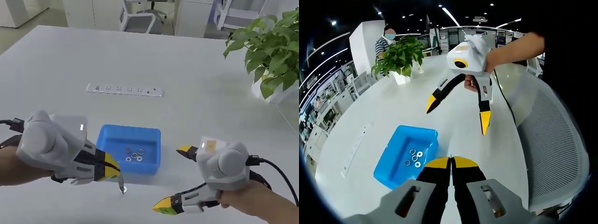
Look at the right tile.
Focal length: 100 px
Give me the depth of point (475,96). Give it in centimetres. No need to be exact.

42 centimetres from the camera.

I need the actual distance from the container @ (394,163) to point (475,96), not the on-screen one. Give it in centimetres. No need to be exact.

39 centimetres or so.

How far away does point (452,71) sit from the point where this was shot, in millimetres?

Estimated at 222 millimetres.

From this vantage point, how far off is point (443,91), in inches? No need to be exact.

It's roughly 9 inches from the lens.

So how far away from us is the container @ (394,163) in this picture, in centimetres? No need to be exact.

Depth: 21 centimetres.

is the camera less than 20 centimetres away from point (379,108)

No

